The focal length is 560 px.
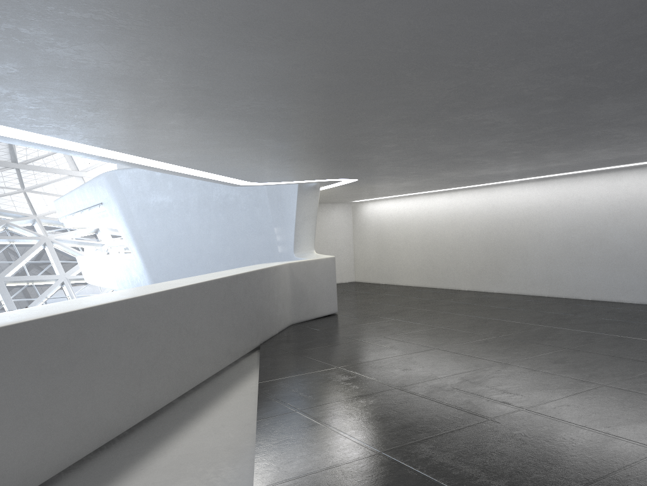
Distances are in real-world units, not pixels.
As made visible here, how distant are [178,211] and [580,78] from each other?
19.4m

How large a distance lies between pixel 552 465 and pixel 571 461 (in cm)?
23

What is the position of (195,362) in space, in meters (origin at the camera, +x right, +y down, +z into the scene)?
(-2.12, 1.97, 9.29)

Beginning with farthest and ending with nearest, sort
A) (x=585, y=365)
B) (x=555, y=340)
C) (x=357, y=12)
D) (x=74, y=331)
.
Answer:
(x=555, y=340) → (x=585, y=365) → (x=74, y=331) → (x=357, y=12)

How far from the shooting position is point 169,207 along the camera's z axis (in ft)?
77.8

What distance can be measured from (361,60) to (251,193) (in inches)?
654

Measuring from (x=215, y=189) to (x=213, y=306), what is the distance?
12.8m

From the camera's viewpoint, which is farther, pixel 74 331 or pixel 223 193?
pixel 223 193

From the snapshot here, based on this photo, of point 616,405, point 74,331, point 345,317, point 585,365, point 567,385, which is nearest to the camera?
point 74,331

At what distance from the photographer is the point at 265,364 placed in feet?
34.5

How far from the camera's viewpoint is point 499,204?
65.1 ft

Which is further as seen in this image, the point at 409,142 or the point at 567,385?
the point at 409,142

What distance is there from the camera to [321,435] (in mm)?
6669

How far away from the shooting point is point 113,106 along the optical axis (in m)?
5.85

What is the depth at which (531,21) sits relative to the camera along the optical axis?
14.1 feet

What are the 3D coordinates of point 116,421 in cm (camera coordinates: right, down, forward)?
(-260, 223, 703)

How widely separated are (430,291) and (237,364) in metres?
12.0

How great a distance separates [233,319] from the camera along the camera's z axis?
11.0m

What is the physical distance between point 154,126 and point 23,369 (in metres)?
3.13

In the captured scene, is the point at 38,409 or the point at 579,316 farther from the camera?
the point at 579,316

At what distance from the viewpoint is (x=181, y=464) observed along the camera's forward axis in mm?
6252

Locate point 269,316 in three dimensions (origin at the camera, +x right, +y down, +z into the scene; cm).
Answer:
(-128, 173, 1326)

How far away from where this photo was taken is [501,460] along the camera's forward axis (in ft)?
18.8
